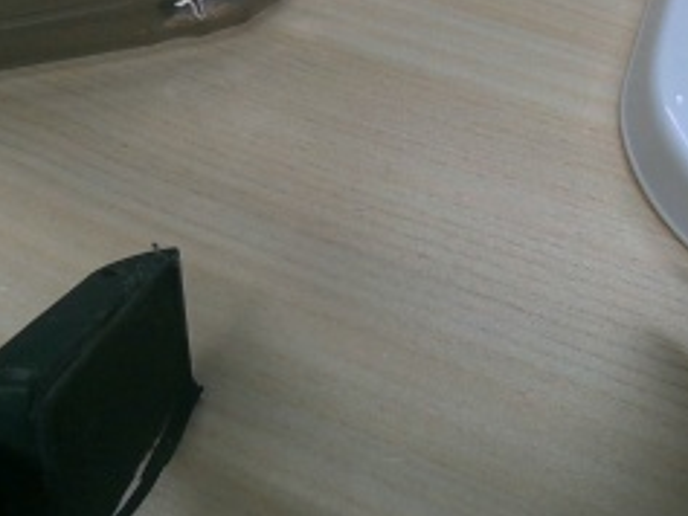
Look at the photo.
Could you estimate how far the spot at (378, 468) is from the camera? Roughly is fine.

Roughly 10 cm.

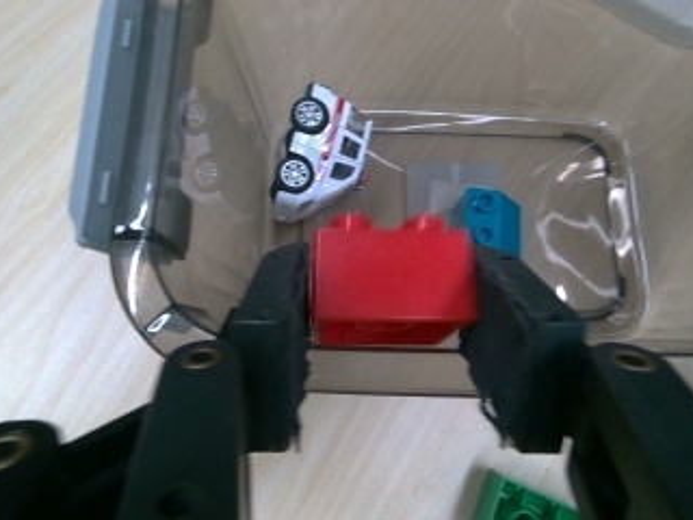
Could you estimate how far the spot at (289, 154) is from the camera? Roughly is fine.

Roughly 21 cm.

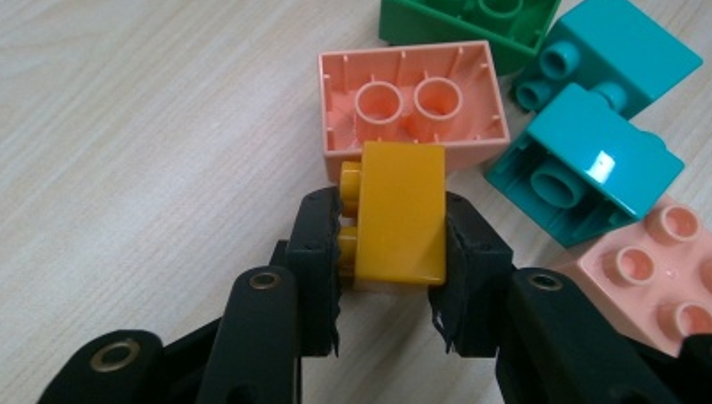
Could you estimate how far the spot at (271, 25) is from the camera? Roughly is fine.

Roughly 14 cm.

